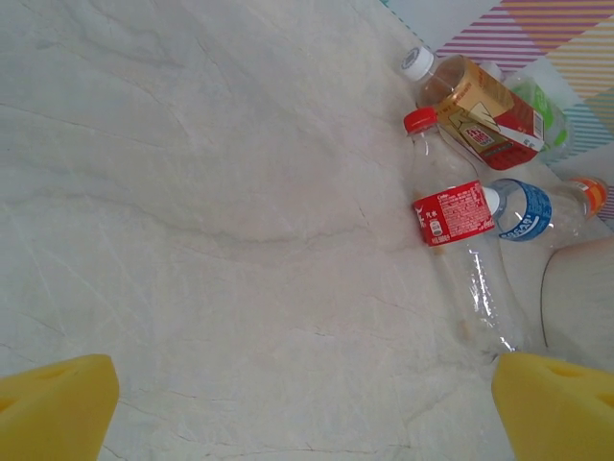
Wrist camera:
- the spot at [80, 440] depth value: 79 millimetres
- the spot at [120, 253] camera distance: 229 millimetres
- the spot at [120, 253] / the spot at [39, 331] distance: 58 millimetres
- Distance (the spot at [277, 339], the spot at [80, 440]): 196 millimetres
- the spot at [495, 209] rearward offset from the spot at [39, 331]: 176 millimetres
